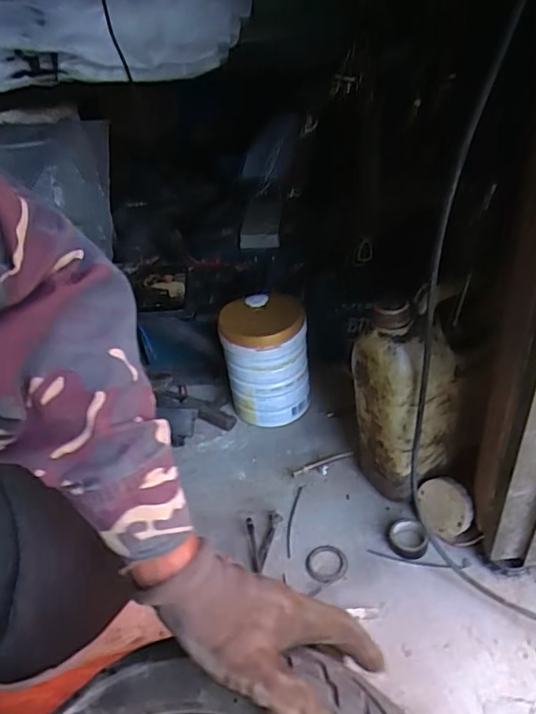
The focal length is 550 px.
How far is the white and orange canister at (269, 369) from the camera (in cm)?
83.6
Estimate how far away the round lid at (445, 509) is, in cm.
65.6
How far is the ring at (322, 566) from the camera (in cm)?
65.8
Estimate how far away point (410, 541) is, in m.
0.653
